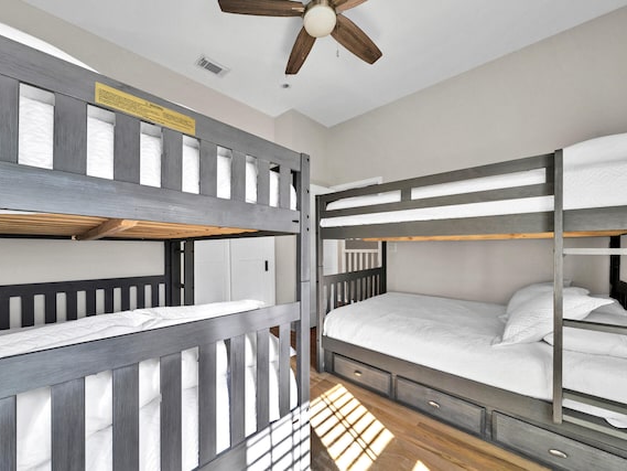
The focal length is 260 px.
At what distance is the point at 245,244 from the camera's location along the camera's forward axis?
3.14m

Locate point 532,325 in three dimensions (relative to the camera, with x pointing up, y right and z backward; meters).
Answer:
(-0.48, 1.17, -1.41)

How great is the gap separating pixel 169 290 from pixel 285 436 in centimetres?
162

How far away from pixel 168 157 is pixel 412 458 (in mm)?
1766

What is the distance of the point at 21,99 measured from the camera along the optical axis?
1.95ft

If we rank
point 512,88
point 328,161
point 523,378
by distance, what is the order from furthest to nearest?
point 328,161 > point 512,88 > point 523,378

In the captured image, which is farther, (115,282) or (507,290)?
(507,290)

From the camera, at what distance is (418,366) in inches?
65.6

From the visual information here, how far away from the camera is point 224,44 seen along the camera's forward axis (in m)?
2.26

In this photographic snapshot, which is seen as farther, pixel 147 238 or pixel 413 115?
pixel 413 115

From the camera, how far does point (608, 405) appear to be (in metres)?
1.09

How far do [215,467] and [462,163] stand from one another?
10.0 ft

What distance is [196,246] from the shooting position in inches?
105

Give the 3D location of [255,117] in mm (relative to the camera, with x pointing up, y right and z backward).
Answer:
(1487, -743, -3248)

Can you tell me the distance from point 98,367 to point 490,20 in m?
3.16

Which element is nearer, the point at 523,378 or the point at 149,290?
the point at 523,378

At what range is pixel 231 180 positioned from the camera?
0.98 m

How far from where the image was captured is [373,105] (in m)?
3.30

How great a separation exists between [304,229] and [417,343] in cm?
110

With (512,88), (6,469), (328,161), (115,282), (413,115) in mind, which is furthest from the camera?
(328,161)

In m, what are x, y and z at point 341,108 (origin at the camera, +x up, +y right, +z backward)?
(1.65, 0.35, -3.37)

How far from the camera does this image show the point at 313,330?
11.4 feet

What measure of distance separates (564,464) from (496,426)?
0.27m
